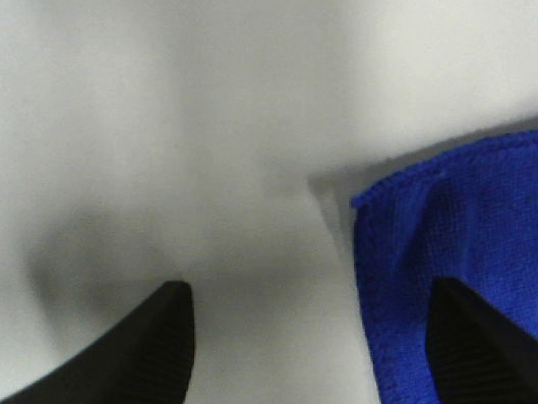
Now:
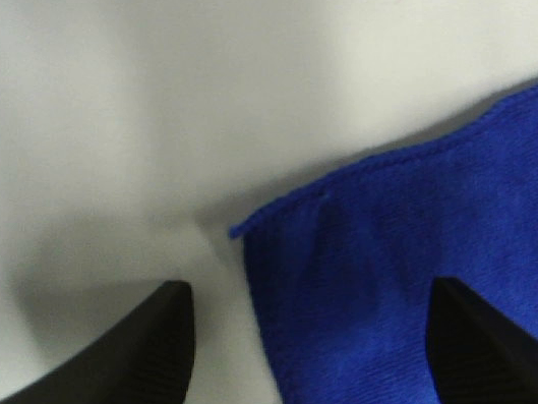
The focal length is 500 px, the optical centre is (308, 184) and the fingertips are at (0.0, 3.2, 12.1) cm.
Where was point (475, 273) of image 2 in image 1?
out of view
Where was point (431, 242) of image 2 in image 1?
[533, 229]
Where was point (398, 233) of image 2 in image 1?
[502, 218]
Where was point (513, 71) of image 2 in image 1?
out of view
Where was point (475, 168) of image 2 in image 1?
out of view
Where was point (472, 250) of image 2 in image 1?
out of view
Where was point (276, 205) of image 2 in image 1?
[394, 178]
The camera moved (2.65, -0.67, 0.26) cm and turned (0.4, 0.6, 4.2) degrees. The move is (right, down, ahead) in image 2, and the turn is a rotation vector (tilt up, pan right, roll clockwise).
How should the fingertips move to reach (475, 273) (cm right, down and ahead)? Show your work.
Same point in image 1: out of view, so can't triangulate
Estimated depth ≈ 13.4 cm
Right of the camera = (x - centre x) * depth / focal length = (475 - 308) * 13.4 / 500 = 4.5 cm
Down from the camera = (y - centre y) * depth / focal length = (273 - 184) * 13.4 / 500 = 2.4 cm
Offset = (right, down, depth) - fingertips = (4.5, 2.4, 13.4) - (0.0, 3.2, 12.1) = (4.5, -0.8, 1.3) cm
Between the fingers? maybe
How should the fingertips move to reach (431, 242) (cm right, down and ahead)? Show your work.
Same point in image 1: (533, 229)
Lens distortion: small
Corrected for the turn = (533, 229) rotated by (-0.4, -0.6, -4.2) degrees = (530, 216)
Parallax in x = 530 - 431 = 99 px
Pixels from centre = 530 - 308 = 222 px
Depth = (focal length * move right - pixels from centre * move ahead) / parallax = (500 * 2.65 - 222 * 0.26) / 99 = (1325 - 57.72) / 99 = 1267.28 / 99 = 12.8 cm
Right of the camera = (x - centre x) * depth / focal length = (431 - 308) * 12.8 / 500 = 3.1 cm
Down from the camera = (y - centre y) * depth / focal length = (242 - 184) * 12.8 / 500 = 1.5 cm
Offset = (right, down, depth) - fingertips = (3.1, 1.5, 12.8) - (0.0, 3.2, 12.1) = (3.1, -1.7, 0.7) cm
Between the fingers? maybe
